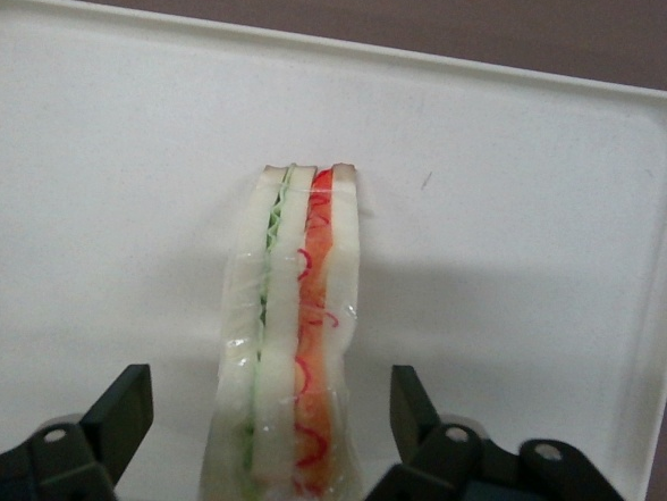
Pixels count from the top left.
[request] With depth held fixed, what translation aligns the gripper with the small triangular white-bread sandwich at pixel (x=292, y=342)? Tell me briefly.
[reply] 0.007 metres to the right and 0.018 metres up, roughly.
